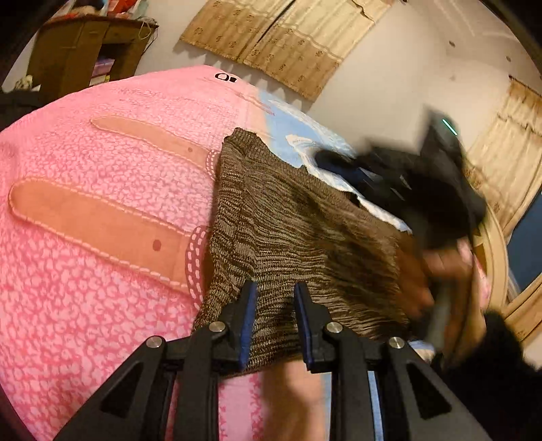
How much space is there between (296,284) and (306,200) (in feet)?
0.382

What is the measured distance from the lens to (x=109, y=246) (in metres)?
0.081

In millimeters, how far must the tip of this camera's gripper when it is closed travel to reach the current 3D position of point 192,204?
78

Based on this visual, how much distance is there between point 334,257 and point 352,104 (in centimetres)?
223.7

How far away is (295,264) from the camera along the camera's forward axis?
0.146 metres

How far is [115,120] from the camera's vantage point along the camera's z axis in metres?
0.135

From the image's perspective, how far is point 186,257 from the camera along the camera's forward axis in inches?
4.22

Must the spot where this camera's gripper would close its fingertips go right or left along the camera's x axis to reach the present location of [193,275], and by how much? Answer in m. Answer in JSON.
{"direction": "left", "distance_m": 0.042}

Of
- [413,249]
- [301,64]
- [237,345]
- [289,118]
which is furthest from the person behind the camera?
[301,64]

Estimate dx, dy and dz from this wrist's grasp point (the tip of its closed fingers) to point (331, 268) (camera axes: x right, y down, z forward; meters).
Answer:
(0.047, -0.006, 0.032)

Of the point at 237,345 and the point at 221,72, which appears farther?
the point at 221,72

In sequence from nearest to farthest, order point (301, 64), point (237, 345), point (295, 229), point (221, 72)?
point (237, 345) < point (295, 229) < point (221, 72) < point (301, 64)

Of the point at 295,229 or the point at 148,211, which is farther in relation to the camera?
the point at 295,229

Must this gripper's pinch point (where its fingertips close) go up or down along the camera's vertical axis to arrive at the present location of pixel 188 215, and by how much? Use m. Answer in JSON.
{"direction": "up", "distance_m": 0.047}

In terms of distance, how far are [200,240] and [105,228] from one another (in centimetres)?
5.8

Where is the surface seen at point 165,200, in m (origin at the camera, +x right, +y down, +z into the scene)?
(-0.071, -0.021, 0.122)

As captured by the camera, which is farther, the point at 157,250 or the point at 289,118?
the point at 289,118

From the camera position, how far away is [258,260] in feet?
0.423

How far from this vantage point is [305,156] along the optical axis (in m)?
0.383

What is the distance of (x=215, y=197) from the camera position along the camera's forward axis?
154 mm

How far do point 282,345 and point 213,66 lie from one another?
212.3 centimetres

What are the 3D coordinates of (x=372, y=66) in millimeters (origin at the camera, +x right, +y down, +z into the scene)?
(1004, -1693, 1421)

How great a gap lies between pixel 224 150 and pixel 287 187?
73mm

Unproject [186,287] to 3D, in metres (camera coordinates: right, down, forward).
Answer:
(-0.044, 0.027, 0.096)

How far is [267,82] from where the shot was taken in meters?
1.596

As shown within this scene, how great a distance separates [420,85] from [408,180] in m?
2.661

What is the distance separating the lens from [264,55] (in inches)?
52.66
